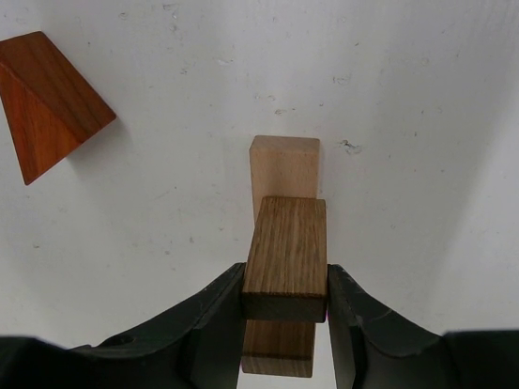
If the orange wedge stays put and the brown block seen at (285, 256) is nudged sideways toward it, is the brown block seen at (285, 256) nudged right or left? left
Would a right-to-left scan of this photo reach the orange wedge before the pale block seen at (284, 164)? no
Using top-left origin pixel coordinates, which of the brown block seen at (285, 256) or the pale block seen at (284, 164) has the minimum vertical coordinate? the pale block
